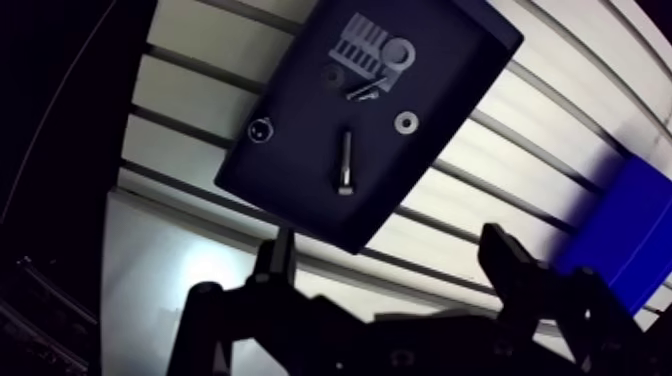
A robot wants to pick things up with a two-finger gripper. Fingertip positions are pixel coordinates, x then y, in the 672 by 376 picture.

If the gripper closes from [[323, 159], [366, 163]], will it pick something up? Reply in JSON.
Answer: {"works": true}

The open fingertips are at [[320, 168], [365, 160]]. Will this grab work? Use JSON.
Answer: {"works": true}

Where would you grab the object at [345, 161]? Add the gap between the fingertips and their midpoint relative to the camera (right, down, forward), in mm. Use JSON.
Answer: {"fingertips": [[323, 163], [365, 157]], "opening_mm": 31, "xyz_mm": [17, -23, 283]}

